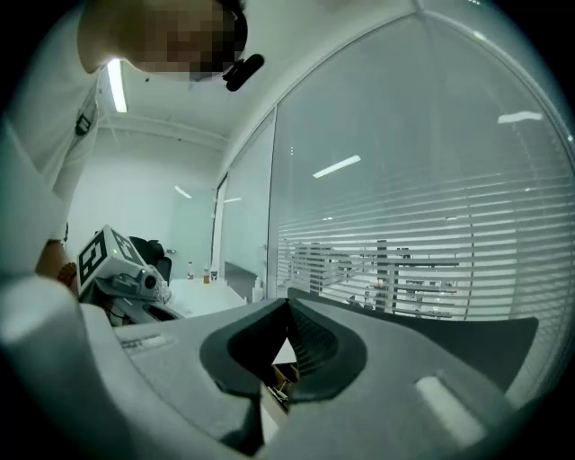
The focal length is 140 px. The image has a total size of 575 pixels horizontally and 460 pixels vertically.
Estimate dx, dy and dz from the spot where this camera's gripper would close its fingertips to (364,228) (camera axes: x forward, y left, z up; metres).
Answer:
(0.349, -0.282, 0.058)

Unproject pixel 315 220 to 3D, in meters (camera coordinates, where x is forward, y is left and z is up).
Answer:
(0.618, -0.126, 0.044)

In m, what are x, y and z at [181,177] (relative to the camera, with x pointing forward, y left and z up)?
(2.150, 2.094, 1.028)

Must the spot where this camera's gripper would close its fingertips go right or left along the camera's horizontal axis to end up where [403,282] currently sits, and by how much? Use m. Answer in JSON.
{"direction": "right", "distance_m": 0.363}

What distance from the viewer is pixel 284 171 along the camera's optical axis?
2.826ft

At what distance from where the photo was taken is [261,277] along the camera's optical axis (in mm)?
838

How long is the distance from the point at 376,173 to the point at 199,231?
270.6 cm

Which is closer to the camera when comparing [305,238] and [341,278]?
[341,278]

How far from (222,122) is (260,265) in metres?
2.865

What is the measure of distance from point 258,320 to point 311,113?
1.123 meters

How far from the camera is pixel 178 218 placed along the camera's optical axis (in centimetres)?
207.5

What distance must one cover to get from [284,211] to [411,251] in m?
0.632

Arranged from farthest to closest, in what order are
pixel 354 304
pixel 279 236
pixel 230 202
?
pixel 230 202
pixel 279 236
pixel 354 304

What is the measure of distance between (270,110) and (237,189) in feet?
3.181

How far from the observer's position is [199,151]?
7.653 feet

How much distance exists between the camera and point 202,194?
234.4cm

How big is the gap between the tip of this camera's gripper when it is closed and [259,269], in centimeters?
81.8

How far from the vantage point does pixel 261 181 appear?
1.042 meters

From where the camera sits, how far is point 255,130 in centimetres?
139.9

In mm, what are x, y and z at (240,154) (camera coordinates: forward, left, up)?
(1587, 628, 993)

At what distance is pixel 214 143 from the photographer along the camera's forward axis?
2.473 meters

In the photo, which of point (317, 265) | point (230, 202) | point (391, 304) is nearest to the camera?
point (391, 304)

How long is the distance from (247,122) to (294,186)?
1834 millimetres

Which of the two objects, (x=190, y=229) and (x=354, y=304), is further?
(x=190, y=229)

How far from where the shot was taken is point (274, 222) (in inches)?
33.02

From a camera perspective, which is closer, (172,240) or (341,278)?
(341,278)

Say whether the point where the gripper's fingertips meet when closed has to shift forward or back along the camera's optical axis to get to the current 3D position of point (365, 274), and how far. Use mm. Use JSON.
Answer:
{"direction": "forward", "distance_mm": 319}
